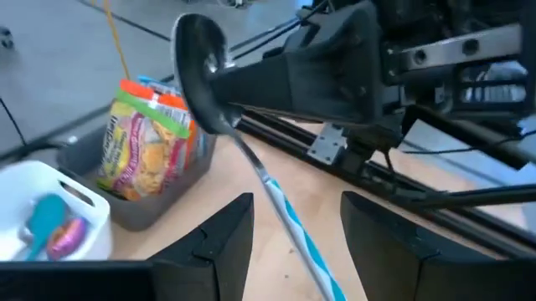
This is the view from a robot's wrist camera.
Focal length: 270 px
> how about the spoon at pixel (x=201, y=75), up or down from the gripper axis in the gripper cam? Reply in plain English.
The gripper, to aim squarely at the spoon at pixel (x=201, y=75), must move in the image up.
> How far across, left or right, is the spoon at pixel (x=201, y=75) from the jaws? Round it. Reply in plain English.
In the left-right direction, the spoon at pixel (x=201, y=75) is displaced from the claw by 5 cm to the left.
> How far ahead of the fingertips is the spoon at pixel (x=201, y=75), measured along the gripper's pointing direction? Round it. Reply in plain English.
Looking down the gripper's axis, the fingertips are behind the spoon at pixel (x=201, y=75) by 5 cm.
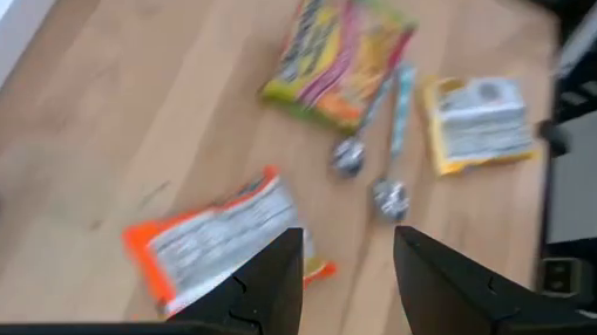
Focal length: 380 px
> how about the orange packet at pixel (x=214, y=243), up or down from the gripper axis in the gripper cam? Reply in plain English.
The gripper, to aim squarely at the orange packet at pixel (x=214, y=243), must move in the image down.
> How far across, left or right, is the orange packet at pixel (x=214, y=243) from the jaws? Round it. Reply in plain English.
In the left-right direction, the orange packet at pixel (x=214, y=243) is displaced from the claw by 9 cm to the left.
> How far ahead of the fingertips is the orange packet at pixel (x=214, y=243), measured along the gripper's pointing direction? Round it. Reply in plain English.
Looking down the gripper's axis, the fingertips are behind the orange packet at pixel (x=214, y=243) by 18 cm.
